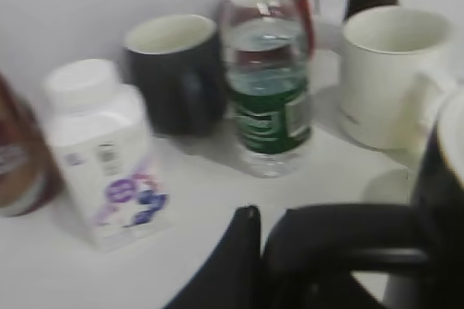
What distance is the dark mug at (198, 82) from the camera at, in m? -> 0.355 m, roughly.
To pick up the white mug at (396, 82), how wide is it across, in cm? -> Probably around 8.5 cm.
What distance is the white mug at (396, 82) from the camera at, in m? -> 0.324 m or so.
